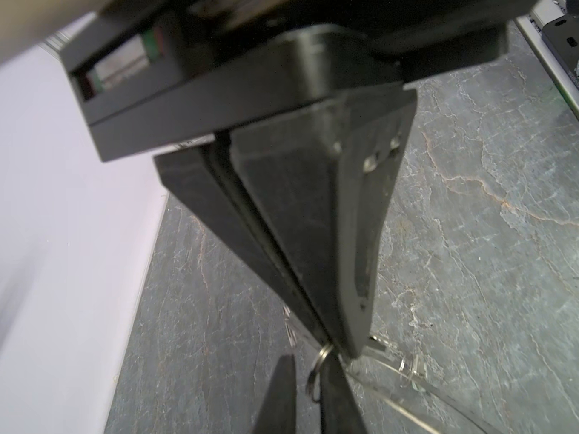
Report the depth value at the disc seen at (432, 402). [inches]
Approx. 10.2 inches.
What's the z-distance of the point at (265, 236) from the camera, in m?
Approx. 0.070 metres.
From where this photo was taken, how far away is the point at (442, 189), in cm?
Approx. 33.0 centimetres.
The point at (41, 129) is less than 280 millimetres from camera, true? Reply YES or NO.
NO.
